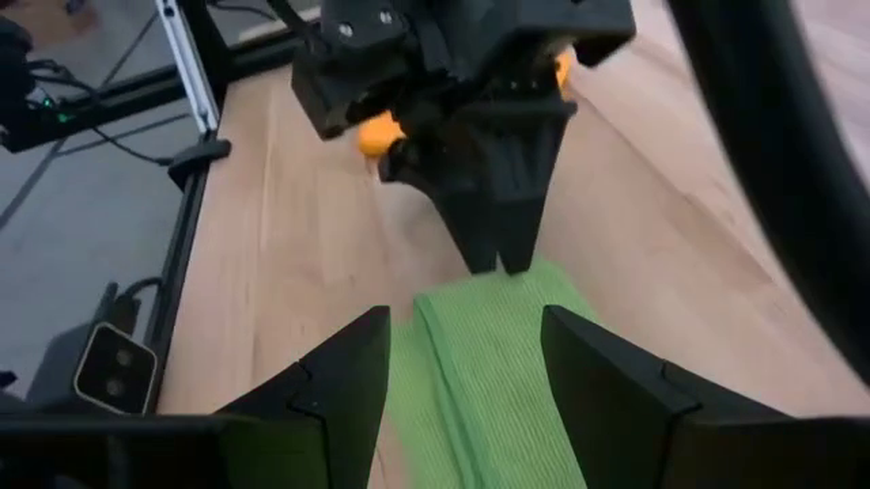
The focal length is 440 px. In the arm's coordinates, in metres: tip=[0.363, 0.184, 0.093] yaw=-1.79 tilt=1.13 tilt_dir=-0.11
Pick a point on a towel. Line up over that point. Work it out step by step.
Towel: at (496, 367)
Where the gripper would land: (517, 462)
Error right in the image ≈ -0.005 m
Error up in the image ≈ 0.045 m
Image right, in the arm's axes = (cos(yaw), sin(yaw)) = (cos(-1.79), sin(-1.79)) = (-0.217, -0.976)
Image up, in the arm's axes = (-sin(yaw), cos(yaw)) = (0.976, -0.217)
Move = error right × image right + error up × image up = -0.005 × (-0.217, -0.976) + 0.045 × (0.976, -0.217) = (0.045, -0.005) m
Goal = tip + move = (0.363, 0.184) + (0.045, -0.005) = (0.408, 0.179) m
Length of the move = √(0.045² + (-0.005)²) = 0.045 m
Already lined up (within 0.02 m)? 0.045 ≥ 0.02, so no
